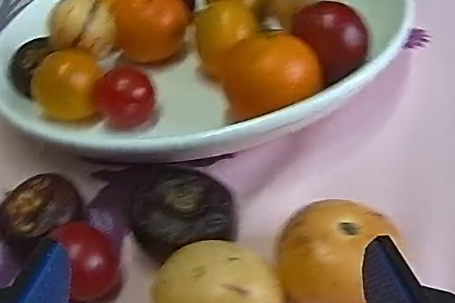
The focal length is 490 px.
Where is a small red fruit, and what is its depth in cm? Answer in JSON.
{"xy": [124, 96], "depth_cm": 23.0}
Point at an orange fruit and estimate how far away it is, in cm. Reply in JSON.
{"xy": [270, 71], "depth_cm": 20.7}
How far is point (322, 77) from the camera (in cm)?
22.7
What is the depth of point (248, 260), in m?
0.15
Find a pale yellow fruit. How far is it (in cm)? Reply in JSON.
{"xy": [217, 295], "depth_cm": 14.0}
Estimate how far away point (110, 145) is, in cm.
19.2
